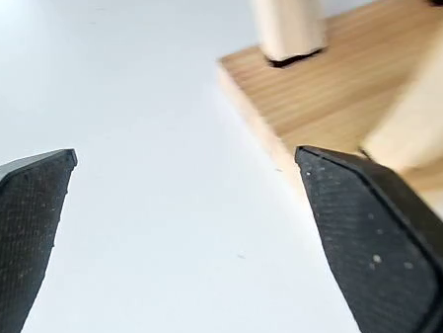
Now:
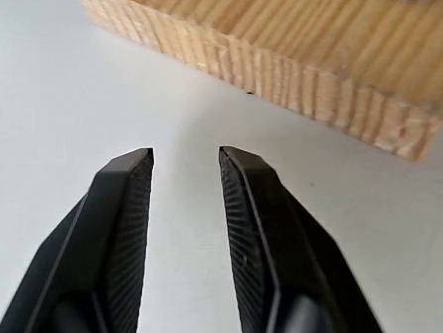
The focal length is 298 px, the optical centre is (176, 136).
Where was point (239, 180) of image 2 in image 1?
on the gripper
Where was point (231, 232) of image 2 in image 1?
on the gripper
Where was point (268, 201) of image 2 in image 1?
on the gripper
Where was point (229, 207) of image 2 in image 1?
on the gripper
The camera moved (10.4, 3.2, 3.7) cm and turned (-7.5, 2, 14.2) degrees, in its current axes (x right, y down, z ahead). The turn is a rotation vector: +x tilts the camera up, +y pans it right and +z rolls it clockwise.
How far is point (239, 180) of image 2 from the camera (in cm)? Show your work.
Same point in image 1: it moves with the camera, so can't triangulate
Depth by eye ≈ 7.3 cm
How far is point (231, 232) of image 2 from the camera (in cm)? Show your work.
Same point in image 1: it moves with the camera, so can't triangulate
Depth by eye ≈ 7.5 cm
